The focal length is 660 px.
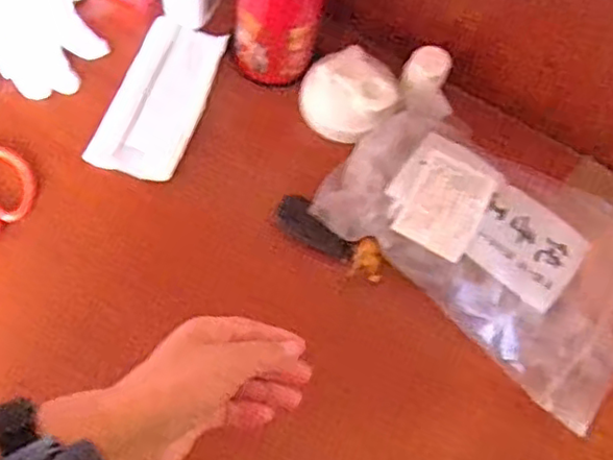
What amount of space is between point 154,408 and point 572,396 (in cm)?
37.9

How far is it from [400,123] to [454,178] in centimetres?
6.8

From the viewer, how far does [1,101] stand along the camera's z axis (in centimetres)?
60.6

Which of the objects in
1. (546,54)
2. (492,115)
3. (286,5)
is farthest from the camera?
(492,115)

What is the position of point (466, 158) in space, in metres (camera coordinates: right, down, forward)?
(0.134, -0.062, 0.577)

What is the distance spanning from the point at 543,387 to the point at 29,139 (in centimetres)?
50.5

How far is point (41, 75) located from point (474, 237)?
0.429 m

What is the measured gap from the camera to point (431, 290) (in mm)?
589

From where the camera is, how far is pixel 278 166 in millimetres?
680

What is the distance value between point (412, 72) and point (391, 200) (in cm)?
13.5

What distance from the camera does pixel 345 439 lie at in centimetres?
66.7

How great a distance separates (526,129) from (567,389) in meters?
0.248

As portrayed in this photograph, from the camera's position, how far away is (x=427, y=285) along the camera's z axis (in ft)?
1.929

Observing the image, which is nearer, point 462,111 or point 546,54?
point 546,54

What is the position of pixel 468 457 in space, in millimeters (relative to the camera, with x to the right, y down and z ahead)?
(137, 195, 615)

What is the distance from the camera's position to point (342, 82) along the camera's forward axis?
0.612 m

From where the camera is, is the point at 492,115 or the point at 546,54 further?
the point at 492,115

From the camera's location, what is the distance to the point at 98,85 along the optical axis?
0.624m

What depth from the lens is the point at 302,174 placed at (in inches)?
27.14

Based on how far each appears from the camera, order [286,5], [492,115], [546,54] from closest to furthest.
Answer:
[286,5], [546,54], [492,115]

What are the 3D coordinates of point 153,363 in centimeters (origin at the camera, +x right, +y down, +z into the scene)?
(-8.7, 7.5, 37.3)

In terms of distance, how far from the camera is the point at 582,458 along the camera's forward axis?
0.578 m
